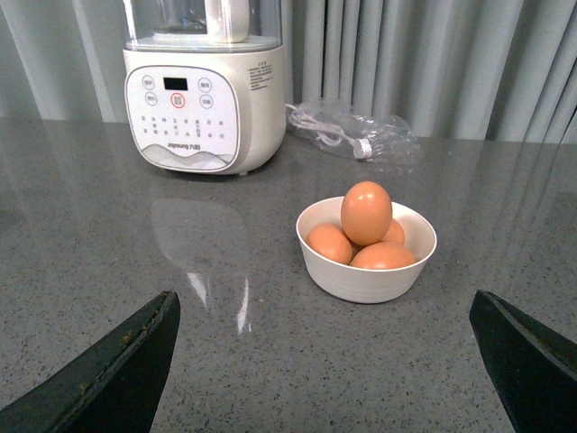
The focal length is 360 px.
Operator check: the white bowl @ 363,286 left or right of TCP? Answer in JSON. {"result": "right"}
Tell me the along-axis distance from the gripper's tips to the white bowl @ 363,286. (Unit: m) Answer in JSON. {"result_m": 0.14}
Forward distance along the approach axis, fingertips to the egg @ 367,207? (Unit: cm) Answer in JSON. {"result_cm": 18}
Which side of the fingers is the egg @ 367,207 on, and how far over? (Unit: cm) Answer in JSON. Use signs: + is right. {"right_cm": 5}
